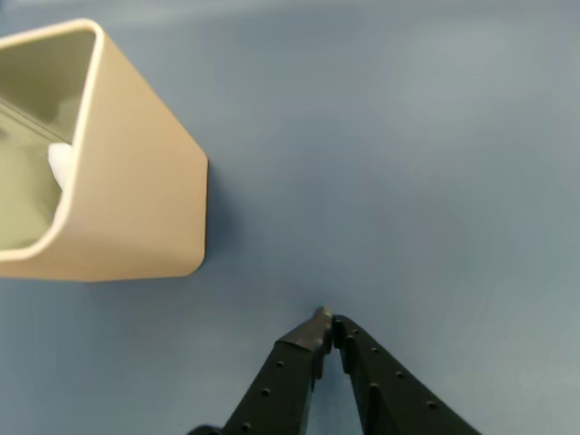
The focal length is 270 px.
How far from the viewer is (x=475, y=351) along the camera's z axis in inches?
6.00

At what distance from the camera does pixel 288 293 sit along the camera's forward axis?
0.563 feet

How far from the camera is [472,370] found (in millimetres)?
151

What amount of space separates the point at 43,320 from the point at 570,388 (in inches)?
12.81

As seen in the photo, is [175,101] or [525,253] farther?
[175,101]

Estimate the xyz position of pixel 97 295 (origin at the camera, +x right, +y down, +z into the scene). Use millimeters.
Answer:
(-137, 56, 189)

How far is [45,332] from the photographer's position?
18.8 centimetres

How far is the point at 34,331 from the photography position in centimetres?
18.9

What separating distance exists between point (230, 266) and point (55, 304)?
0.135 m

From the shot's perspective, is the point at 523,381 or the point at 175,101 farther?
the point at 175,101

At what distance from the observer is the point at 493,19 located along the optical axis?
7.82 inches

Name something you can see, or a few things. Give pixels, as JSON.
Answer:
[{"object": "box", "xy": [119, 200]}]

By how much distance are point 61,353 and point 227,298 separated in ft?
0.409

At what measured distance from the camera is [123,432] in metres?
0.165

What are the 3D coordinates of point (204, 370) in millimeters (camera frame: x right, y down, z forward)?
(-52, 94, 167)

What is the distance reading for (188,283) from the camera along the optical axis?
0.182 metres

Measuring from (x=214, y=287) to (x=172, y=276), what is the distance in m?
0.031
